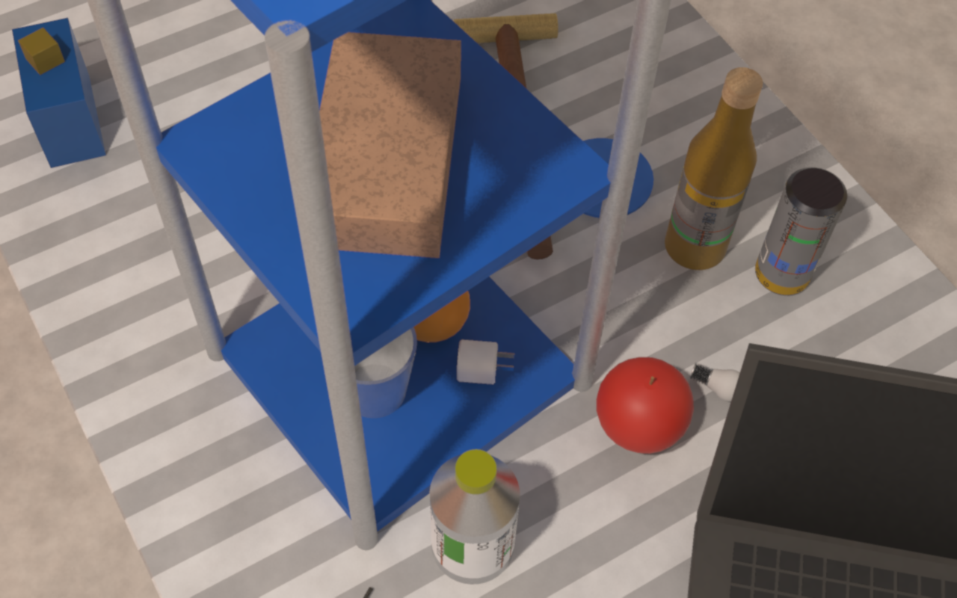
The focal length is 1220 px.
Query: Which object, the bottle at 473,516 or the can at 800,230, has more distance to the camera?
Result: can
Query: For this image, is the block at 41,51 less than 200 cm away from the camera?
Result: yes
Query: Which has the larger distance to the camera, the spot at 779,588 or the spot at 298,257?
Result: spot at 779,588
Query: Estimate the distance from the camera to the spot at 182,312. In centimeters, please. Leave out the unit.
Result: 112.8
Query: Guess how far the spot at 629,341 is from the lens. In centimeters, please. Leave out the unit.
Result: 112.0
